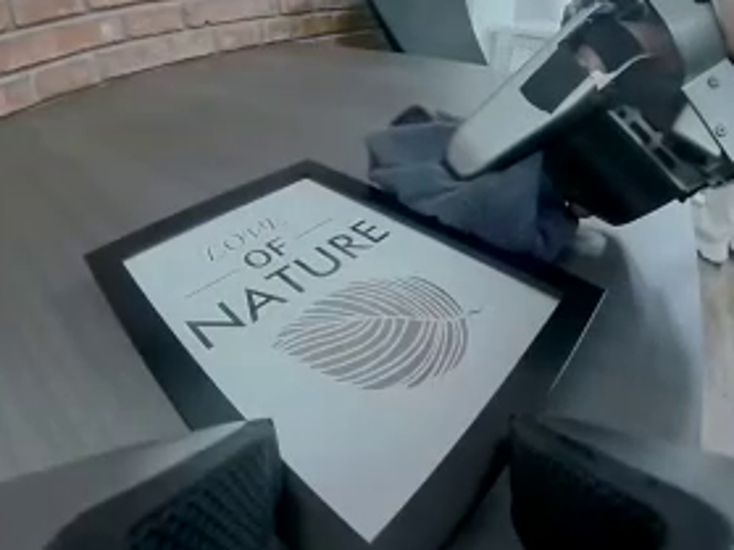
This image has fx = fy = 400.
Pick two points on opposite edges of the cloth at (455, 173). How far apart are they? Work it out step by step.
Actual size ≈ 12.1 cm
Edge pixels: (369, 135), (575, 228)
Apparent size = √((575 − 369)² + (228 − 135)²) = 226 px
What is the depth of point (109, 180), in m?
0.27
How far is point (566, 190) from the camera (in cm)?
20.2
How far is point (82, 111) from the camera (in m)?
0.44
